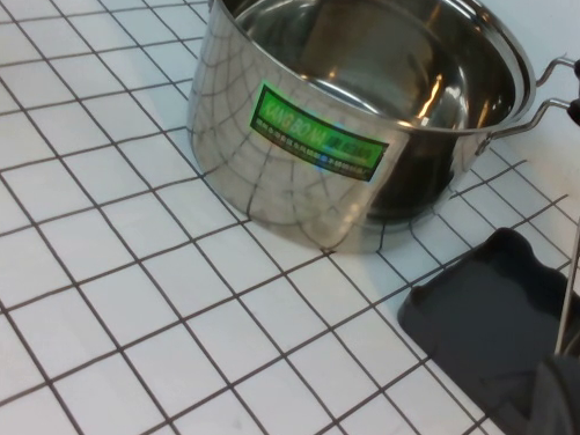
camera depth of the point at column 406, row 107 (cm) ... 58.5
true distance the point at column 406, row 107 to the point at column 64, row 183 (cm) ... 28.3
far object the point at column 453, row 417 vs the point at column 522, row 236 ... point at column 522, row 236
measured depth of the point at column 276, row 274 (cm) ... 45.8
